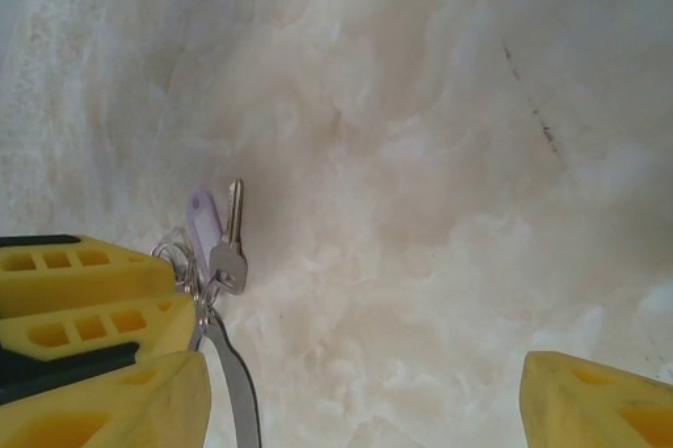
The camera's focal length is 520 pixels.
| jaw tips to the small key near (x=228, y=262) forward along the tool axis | 0.134 meters. |
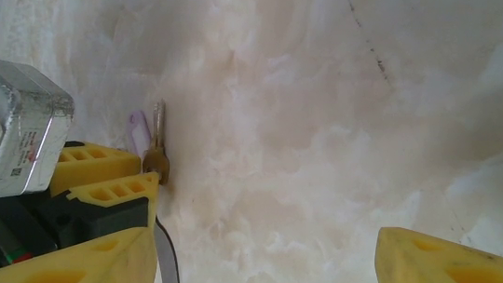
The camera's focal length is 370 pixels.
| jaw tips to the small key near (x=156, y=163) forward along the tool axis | 0.122 meters. |
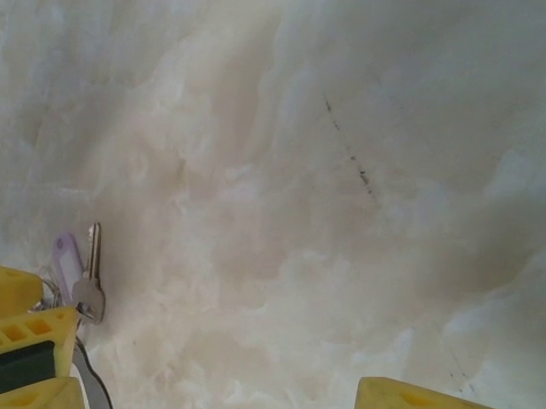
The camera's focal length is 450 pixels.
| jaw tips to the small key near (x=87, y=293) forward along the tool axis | 0.133 meters. |
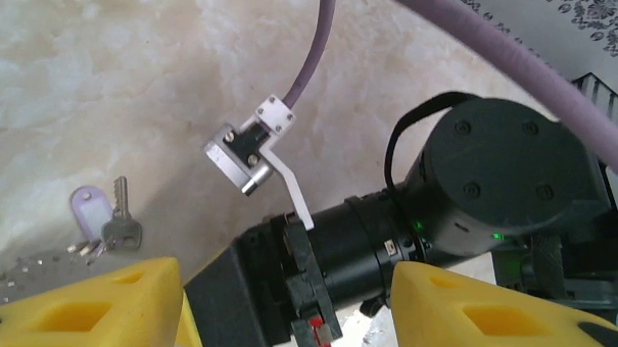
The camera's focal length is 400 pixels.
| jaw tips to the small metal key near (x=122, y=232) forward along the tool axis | 0.150 meters. |
